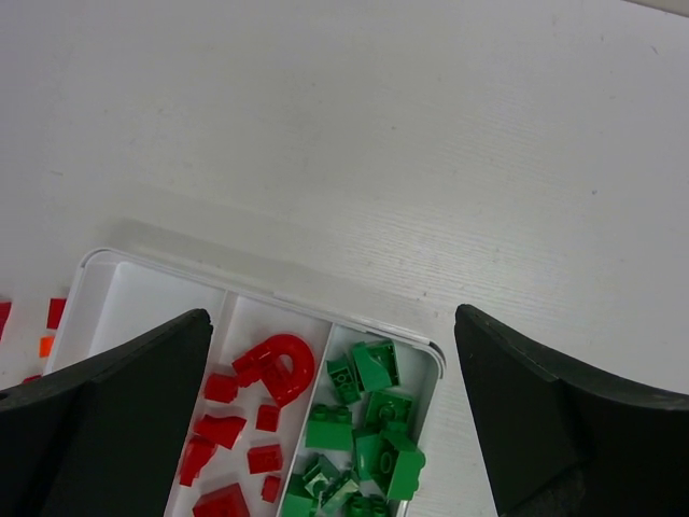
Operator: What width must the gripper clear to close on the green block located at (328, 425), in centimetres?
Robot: 3.1cm.
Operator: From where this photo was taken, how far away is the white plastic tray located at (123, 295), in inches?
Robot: 13.1in.
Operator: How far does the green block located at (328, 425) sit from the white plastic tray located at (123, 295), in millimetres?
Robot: 190mm.
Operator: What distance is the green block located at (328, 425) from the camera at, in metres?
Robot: 0.295m.
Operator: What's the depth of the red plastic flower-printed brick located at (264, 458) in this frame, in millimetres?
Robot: 316mm.
